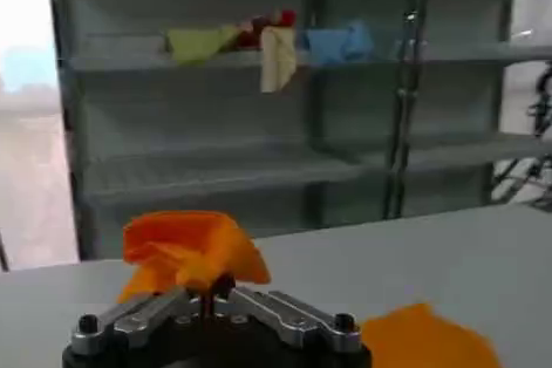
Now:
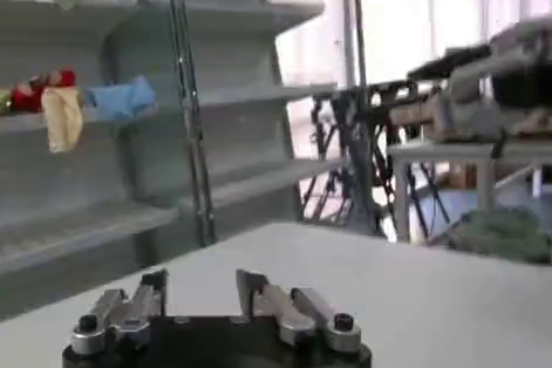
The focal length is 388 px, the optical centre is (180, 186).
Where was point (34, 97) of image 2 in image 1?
[253, 35]
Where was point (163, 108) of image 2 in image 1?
[377, 58]
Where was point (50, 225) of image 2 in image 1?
[236, 158]
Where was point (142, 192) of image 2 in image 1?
[321, 142]
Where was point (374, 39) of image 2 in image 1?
out of view
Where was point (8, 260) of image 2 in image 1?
[208, 183]
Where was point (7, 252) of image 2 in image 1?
[205, 176]
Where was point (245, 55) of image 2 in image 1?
[472, 2]
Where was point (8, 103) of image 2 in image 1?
[232, 39]
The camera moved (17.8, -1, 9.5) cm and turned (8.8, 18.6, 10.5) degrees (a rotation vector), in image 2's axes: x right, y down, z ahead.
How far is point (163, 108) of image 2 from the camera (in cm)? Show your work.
Match in image 1: (377, 58)
Lens distortion: small
Corrected for the turn = (377, 58) rotated by (-8.8, -18.6, -10.5) degrees = (215, 111)
Disparity in x = 215 − 163 = 52 px
Pixels from centre = 215 − 180 = 35 px
Depth = (focal length × move right − pixels from centre × move ahead) / disparity = (388 × 17.8 − 35 × 9.5) / 52 = (6906.4 − 332.5) / 52 = 6573.9 / 52 = 126.4 cm
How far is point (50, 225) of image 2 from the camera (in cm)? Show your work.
Match in image 1: (236, 158)
Lens distortion: small
Corrected for the turn = (236, 158) rotated by (-8.8, -18.6, -10.5) degrees = (109, 220)
Disparity in x = 109 − 50 = 59 px
Pixels from centre = 109 − 180 = -71 px
Depth = (focal length × move right − pixels from centre × move ahead) / disparity = (388 × 17.8 − (-71) × 9.5) / 59 = (6906.4 − (-674.5)) / 59 = 7580.9 / 59 = 128.5 cm
